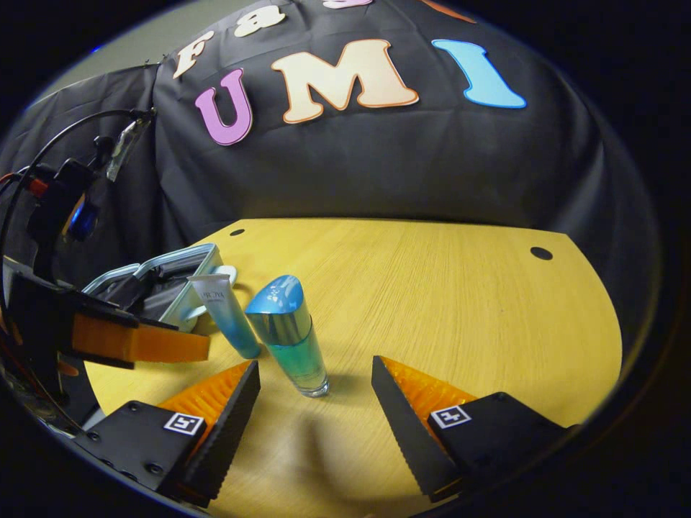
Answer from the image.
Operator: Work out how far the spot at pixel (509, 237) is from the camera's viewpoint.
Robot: about 45.4 cm
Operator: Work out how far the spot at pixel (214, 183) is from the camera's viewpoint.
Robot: about 79.0 cm
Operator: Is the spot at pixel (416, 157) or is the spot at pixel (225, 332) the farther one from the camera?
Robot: the spot at pixel (416, 157)
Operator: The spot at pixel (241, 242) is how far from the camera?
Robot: about 64.5 cm
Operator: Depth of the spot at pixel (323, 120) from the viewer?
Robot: about 52.4 cm
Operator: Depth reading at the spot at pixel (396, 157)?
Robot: about 52.9 cm
